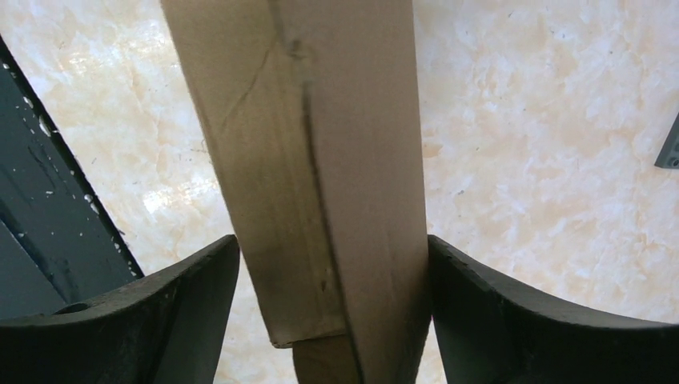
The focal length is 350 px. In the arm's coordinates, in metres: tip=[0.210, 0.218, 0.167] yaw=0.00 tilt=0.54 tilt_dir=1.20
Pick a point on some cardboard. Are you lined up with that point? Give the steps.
Cardboard: pixel (298, 67)
Spot straight below the gripper: (330, 241)
Offset right in the picture ≈ -0.017 m
Offset up in the picture ≈ 0.071 m
Picture right, in the arm's axes = (cos(yaw), sin(yaw)) = (cos(0.00), sin(0.00)) = (1.000, 0.000)
Picture up, in the arm's axes = (-sin(yaw), cos(yaw)) = (0.000, 1.000)
Move = offset right × picture right + offset up × picture up = -0.017 × (1.000, 0.000) + 0.071 × (0.000, 1.000) = (-0.017, 0.071) m
New position = tip + move = (0.210, 0.218) + (-0.017, 0.071) = (0.193, 0.289) m
Distance to move = √((-0.017)² + 0.071²) = 0.073 m
Lined up (within 0.02 m)? 0.073 ≥ 0.02, so no
